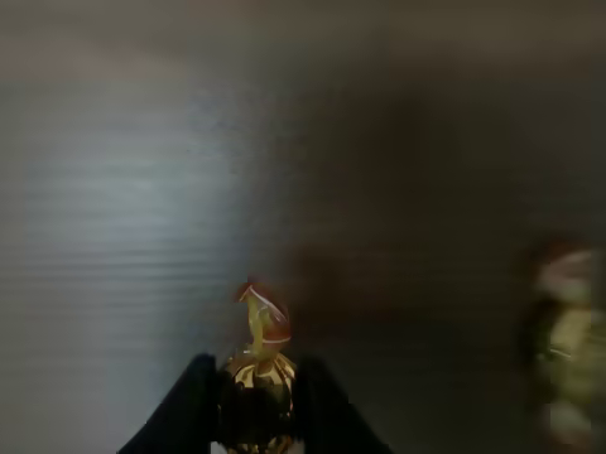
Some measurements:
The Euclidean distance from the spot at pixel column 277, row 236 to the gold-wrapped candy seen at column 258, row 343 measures 3.8 cm.
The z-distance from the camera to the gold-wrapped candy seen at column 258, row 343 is 8.0 cm.
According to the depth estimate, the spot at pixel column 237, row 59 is 10.6 cm from the camera.
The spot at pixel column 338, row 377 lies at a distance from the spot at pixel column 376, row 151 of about 6.4 cm.
